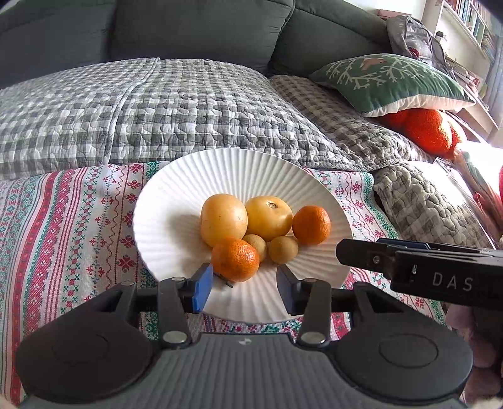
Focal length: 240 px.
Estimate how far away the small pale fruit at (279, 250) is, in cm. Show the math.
True size: about 2.7 cm
Edges: (269, 252), (298, 247)
Size in pixels = sqrt((298 - 269)^2 + (252 - 247)^2) = 29 px
Depth = focal length * true size / size in pixels = 240 * 2.7 / 29 = 22.3 cm
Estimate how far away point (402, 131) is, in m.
0.447
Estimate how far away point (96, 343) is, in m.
0.047
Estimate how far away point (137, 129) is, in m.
0.283
